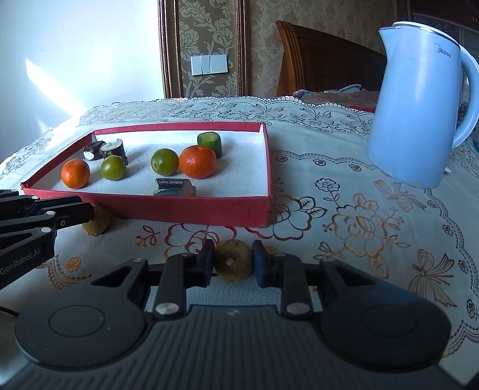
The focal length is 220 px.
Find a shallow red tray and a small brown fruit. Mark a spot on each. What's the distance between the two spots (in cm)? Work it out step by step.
Shallow red tray: at (180, 207), depth ≈ 18.4 cm
Small brown fruit: at (233, 265), depth ≈ 12.3 cm
Gap in the image plane ≈ 5.3 cm
Depth gap = 18.4 - 12.3 = 6.1 cm
Straight-line distance = √(gap in the image plane² + depth gap²) = √(5.3² + 6.1²) = 8.1 cm
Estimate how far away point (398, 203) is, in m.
0.207
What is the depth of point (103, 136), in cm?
35.2
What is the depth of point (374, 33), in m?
1.346
